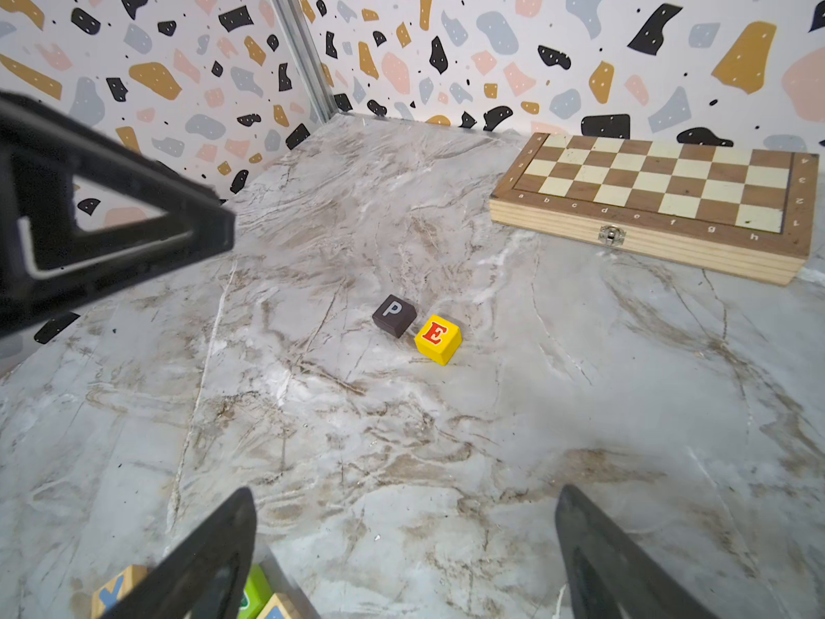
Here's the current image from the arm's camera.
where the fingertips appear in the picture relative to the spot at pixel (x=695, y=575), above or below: above
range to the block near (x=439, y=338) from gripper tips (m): 0.194
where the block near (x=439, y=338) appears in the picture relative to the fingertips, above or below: above
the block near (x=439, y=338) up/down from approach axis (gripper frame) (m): 0.061 down
